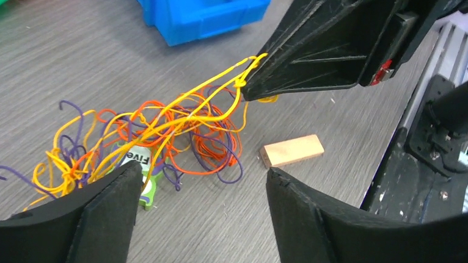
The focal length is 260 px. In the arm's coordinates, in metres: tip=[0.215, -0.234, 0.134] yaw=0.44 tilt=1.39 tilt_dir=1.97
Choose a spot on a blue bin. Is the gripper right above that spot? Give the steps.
Blue bin: at (192, 16)
Spot straight below the gripper: (179, 219)
Offset right in the image ≈ -0.002 m
Offset up in the image ≈ 0.218 m
Image right, in the arm's axes = (cos(yaw), sin(yaw)) = (cos(0.44), sin(0.44)) = (0.905, 0.426)
Image up, in the arm's axes = (-sin(yaw), cos(yaw)) = (-0.426, 0.905)
Move = offset right × image right + offset up × image up = -0.002 × (0.905, 0.426) + 0.218 × (-0.426, 0.905) = (-0.095, 0.196) m
New position = tip + move = (0.215, -0.234) + (-0.095, 0.196) = (0.120, -0.038) m
Length of the move = √((-0.095)² + 0.196²) = 0.218 m
Lined up (within 0.02 m)? 0.218 ≥ 0.02, so no
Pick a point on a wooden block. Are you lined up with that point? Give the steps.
Wooden block: at (287, 152)
Spot straight below the gripper: (179, 219)
Offset right in the image ≈ 0.118 m
Offset up in the image ≈ 0.076 m
Image right, in the arm's axes = (cos(yaw), sin(yaw)) = (cos(0.44), sin(0.44)) = (0.905, 0.426)
Image up, in the arm's axes = (-sin(yaw), cos(yaw)) = (-0.426, 0.905)
Move = offset right × image right + offset up × image up = 0.118 × (0.905, 0.426) + 0.076 × (-0.426, 0.905) = (0.074, 0.119) m
New position = tip + move = (0.215, -0.234) + (0.074, 0.119) = (0.289, -0.115) m
Length of the move = √(0.074² + 0.119²) = 0.140 m
Lined up (within 0.02 m)? 0.140 ≥ 0.02, so no
